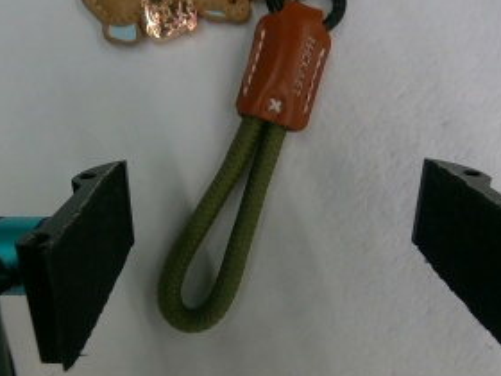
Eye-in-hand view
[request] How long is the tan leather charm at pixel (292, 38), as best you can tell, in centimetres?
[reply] 3.7
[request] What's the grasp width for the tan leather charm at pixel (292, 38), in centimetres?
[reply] 2.3
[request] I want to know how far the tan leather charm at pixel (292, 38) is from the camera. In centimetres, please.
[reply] 12.0
